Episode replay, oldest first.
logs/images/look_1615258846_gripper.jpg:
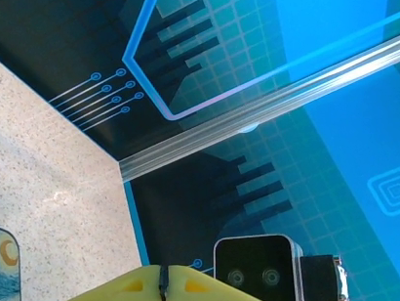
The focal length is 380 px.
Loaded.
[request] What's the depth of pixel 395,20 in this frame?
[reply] Roughly 763 millimetres.
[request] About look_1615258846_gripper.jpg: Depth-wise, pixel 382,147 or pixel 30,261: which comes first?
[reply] pixel 30,261
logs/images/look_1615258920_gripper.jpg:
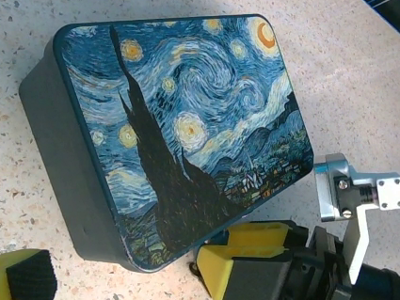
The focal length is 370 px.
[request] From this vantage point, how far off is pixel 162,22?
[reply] About 214 millimetres.
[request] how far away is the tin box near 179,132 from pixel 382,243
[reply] That's roughly 401 millimetres.
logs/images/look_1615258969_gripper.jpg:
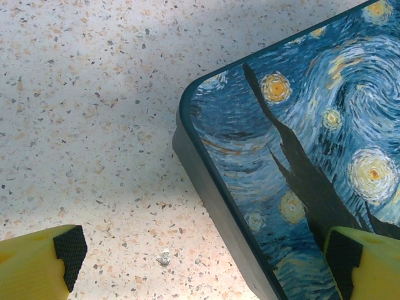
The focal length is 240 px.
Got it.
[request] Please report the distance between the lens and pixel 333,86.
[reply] Its depth is about 103 millimetres.
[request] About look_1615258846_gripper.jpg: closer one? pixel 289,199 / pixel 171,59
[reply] It's pixel 171,59.
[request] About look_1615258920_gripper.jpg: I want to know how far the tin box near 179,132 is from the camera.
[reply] Close to 208 millimetres.
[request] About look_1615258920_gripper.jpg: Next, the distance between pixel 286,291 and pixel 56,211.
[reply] They're about 153 millimetres apart.
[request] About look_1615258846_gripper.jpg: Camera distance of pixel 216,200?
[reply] Around 797 millimetres.
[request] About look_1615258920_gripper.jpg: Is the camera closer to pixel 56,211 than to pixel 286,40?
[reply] Yes.
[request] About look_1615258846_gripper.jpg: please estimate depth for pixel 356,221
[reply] 704 millimetres.
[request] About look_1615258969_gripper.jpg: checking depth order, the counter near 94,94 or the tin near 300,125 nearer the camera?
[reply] The tin sits closer.
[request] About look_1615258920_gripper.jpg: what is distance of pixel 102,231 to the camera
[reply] Approximately 191 millimetres.
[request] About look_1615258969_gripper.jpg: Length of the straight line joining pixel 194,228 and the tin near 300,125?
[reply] Estimated: 95 millimetres.
